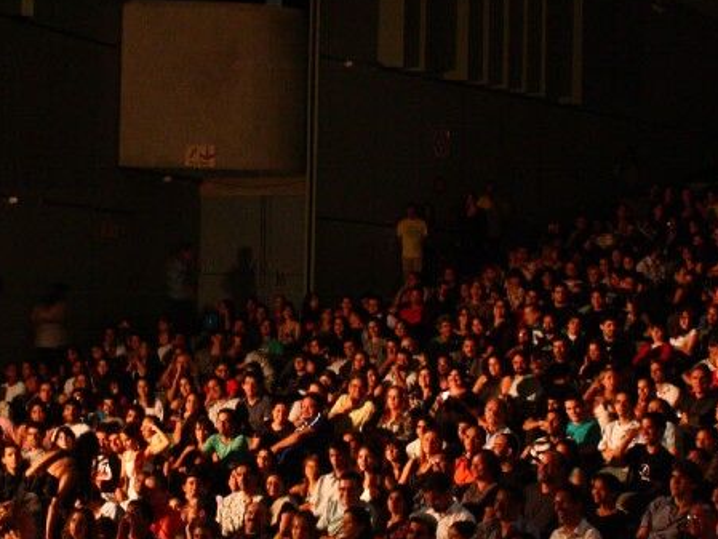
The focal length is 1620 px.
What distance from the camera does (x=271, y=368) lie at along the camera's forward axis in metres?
12.3

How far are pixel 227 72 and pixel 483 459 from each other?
26.9 ft

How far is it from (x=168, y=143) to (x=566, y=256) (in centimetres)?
391

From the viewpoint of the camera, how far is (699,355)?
10.5 meters

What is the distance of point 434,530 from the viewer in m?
7.41

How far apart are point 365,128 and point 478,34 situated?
70.5 inches

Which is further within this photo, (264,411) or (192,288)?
(192,288)

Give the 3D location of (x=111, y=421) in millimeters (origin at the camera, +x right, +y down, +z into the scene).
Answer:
(-1713, 1053, 11108)

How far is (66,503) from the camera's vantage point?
9.29 m

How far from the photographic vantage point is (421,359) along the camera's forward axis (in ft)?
35.6

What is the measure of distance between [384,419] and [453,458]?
163 centimetres

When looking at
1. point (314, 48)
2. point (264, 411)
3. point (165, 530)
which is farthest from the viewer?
point (314, 48)

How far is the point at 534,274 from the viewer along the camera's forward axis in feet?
43.1

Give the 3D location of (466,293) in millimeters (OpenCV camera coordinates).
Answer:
(851, 194, 13197)

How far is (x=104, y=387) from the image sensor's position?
12.4m

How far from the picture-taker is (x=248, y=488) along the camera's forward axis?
8661mm

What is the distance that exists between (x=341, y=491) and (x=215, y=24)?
8.06 m

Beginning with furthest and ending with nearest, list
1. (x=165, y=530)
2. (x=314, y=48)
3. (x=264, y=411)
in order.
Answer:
(x=314, y=48), (x=264, y=411), (x=165, y=530)

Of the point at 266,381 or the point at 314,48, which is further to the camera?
the point at 314,48

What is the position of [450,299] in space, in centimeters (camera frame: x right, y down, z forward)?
(74, 25, 1355)

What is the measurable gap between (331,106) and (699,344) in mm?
5714

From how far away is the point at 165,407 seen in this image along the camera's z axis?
37.9 feet

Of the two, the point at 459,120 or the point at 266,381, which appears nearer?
the point at 266,381
